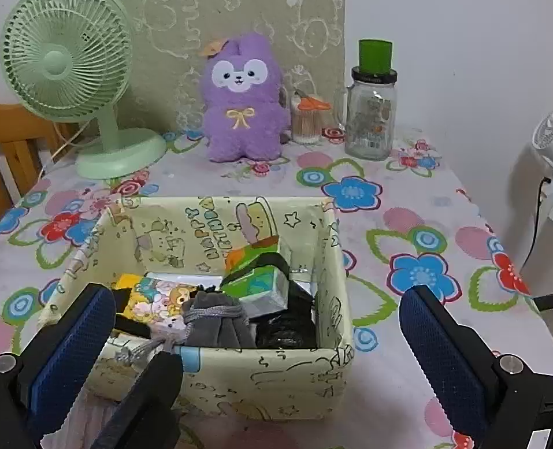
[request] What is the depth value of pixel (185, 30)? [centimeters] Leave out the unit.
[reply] 55.8
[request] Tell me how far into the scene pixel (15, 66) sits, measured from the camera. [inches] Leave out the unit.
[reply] 14.7
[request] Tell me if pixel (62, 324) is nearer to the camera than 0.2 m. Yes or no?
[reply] yes
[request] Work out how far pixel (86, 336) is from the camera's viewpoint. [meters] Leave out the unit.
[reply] 0.087
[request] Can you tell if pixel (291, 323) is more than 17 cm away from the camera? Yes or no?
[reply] yes
